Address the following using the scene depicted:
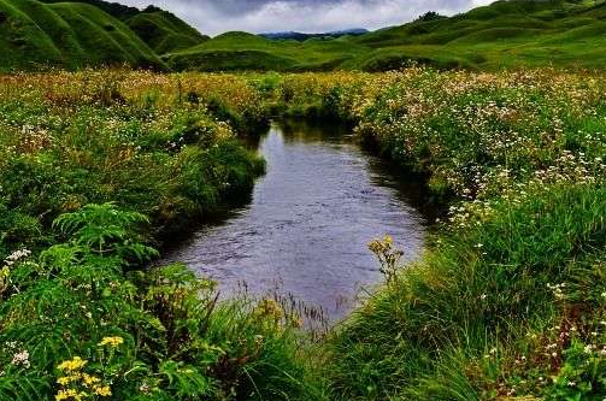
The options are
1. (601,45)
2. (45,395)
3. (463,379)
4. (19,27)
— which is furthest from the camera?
(19,27)

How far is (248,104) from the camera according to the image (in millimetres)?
29965

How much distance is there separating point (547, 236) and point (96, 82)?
1772 cm

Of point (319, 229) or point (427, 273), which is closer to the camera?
point (427, 273)

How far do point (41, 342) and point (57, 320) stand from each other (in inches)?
9.1

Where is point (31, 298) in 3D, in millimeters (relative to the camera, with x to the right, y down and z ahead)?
(-1801, 648, 4322)

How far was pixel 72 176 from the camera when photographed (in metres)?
11.9

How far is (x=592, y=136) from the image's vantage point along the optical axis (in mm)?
14692

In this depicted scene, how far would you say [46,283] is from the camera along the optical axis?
4.38 meters

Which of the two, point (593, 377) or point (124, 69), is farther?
point (124, 69)

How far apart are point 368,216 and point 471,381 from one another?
9.30 m

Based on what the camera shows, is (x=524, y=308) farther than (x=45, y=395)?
Yes

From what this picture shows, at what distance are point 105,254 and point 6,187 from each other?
2235 millimetres

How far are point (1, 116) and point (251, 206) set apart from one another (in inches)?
253

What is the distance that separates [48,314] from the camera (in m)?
4.67

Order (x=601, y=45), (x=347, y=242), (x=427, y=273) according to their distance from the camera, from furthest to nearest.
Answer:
(x=601, y=45), (x=347, y=242), (x=427, y=273)

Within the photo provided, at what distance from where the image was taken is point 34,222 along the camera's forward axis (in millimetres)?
9633

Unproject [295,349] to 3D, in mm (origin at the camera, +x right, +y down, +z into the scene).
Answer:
(-84, 1740, 7596)

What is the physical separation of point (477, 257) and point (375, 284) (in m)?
2.27

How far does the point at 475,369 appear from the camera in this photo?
241 inches

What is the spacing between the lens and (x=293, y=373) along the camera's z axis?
6925 millimetres

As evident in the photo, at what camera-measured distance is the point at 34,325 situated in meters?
4.42

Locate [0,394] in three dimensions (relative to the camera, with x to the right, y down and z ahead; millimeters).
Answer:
(-1770, 1135, 3814)
